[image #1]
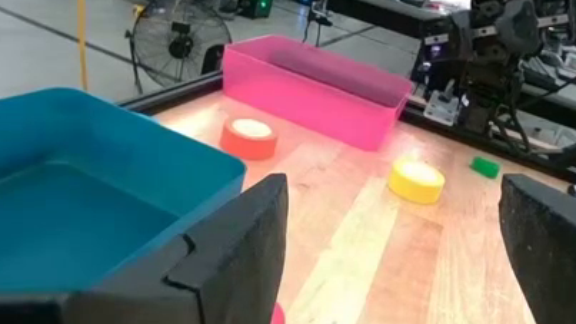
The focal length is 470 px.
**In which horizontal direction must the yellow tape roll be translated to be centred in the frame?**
Left

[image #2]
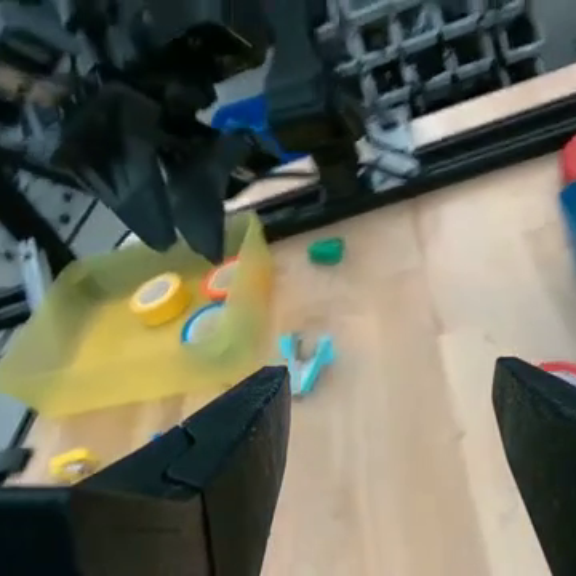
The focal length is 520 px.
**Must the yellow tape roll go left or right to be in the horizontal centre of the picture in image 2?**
Right

